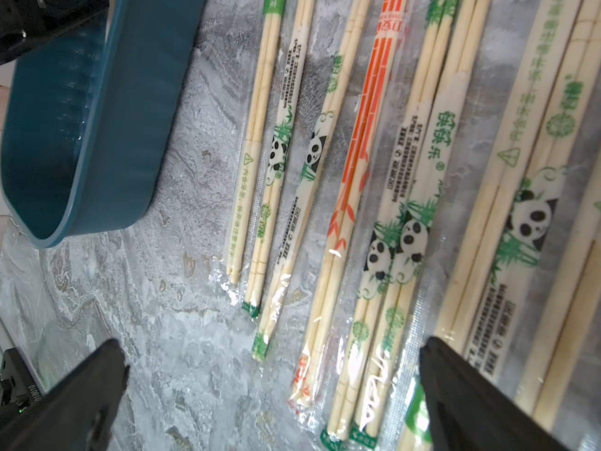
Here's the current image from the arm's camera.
Is the panda @ [530, 216] less than 80 mm from where the fingers end? Return a boolean. false
Is the shallow dark teal plastic tray @ [102, 129] less than 100 mm from where the fingers end? Return a boolean. false
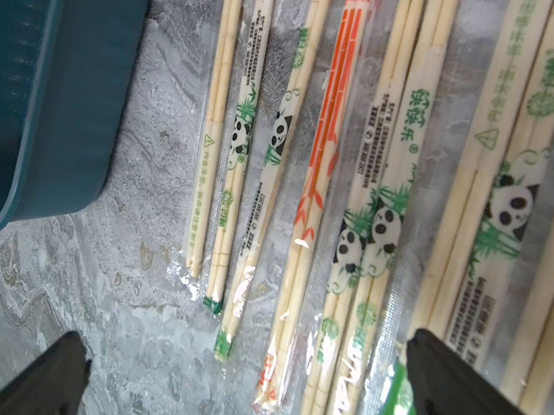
Is the panda @ [280, 129] less than 200 mm from where the fingers end? Return a boolean. true
Is the shallow dark teal plastic tray @ [51, 163] less than 300 mm from where the fingers end? Return a boolean. true
